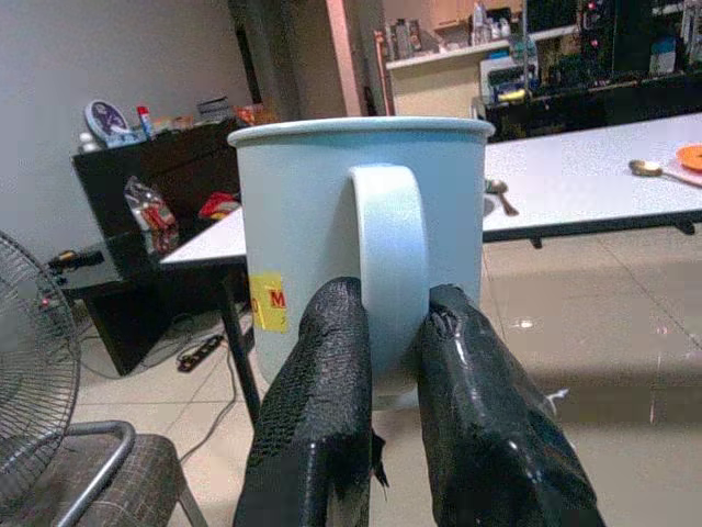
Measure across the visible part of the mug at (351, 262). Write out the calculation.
Actual span: about 6.6 cm
Edge pixels: (248, 262), (480, 262)
Apparent span = 480 - 248 = 232 px
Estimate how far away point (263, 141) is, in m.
0.11
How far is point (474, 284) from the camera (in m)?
0.13
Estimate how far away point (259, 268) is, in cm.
12.6
